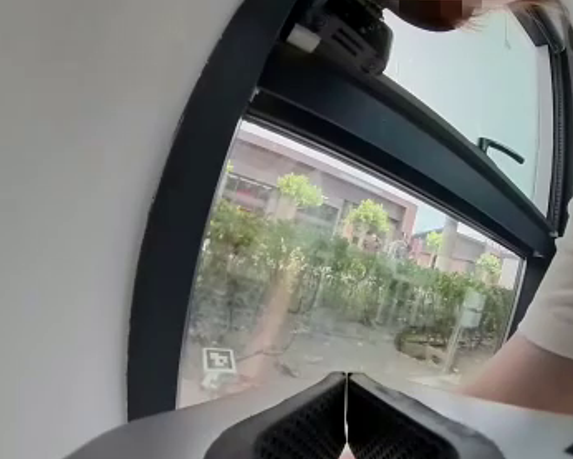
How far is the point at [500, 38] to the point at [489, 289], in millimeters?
Around 727mm.
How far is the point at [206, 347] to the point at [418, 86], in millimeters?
Around 541mm.
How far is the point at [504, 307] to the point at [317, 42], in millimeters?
Around 820mm.
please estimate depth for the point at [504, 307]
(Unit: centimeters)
Around 55.1cm.
